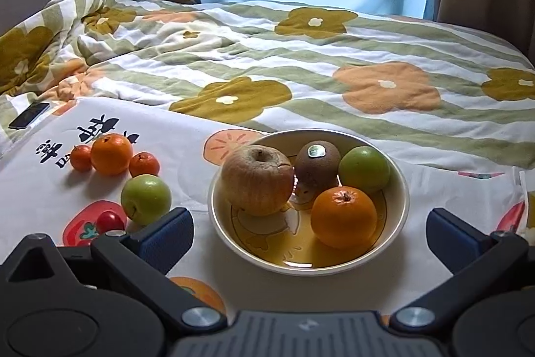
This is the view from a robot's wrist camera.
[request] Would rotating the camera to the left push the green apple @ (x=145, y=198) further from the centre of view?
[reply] no
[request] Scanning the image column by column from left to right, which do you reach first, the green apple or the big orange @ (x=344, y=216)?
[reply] the green apple
